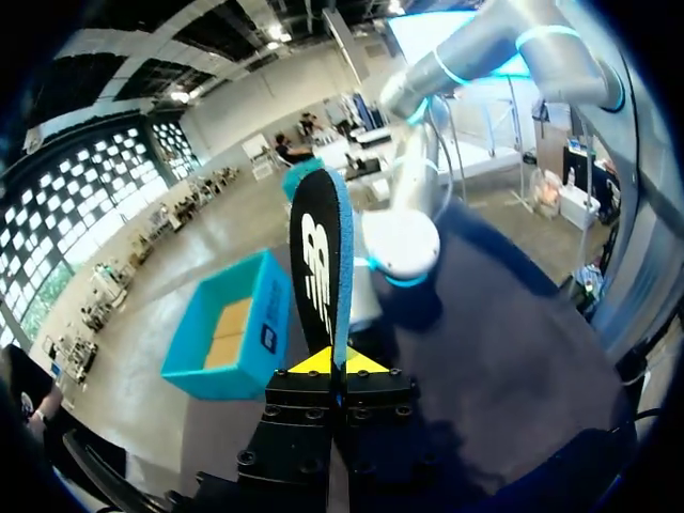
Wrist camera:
**Question:** By how much does the camera's distance to the point at (210, 224) exceed its distance to the point at (372, 246) in meters? Just the number.
**Answer:** 4.77

**Question:** depth from camera for the point at (515, 169)
[meters] Just the number.
**Answer:** 2.12

**Question:** Compute the norm of the vector from the point at (456, 165) to the point at (339, 117). [meters] Just the number.
**Answer:** 3.45

**Question:** How far does the point at (210, 224) sit from the point at (166, 242) in meters? Just the number.
**Answer:** 2.54

**Question:** Please tell me the depth of the point at (174, 120) as seen from the camera. [meters] Just the number.
**Answer:** 5.18

**Question:** Which sits further from the lens, the point at (339, 117) or the point at (166, 242)?
**Answer:** point at (166, 242)

**Question:** What depth does the camera see the point at (456, 165) at in meters? Just the number.
**Answer:** 2.32

**Question:** How far is it from the point at (515, 169) over to the point at (174, 120) in meters? Just the number.
**Answer:** 9.50

